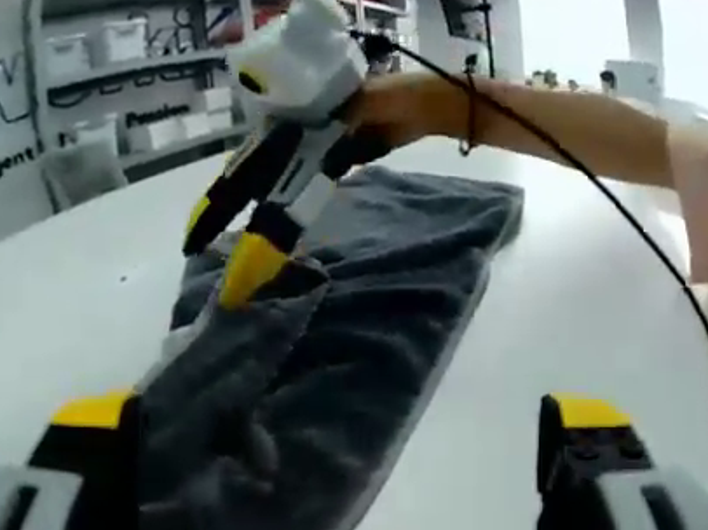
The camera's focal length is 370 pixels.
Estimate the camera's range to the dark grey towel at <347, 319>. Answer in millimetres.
I'd estimate 283 mm.
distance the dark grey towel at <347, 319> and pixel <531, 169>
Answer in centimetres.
approx 54.6 cm
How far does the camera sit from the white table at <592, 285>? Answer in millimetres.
The depth is 296 mm.
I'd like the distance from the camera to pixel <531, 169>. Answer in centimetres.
63.7 cm or so.
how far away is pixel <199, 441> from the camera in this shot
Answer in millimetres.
Looks like 174 mm.
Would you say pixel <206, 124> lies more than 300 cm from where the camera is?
no
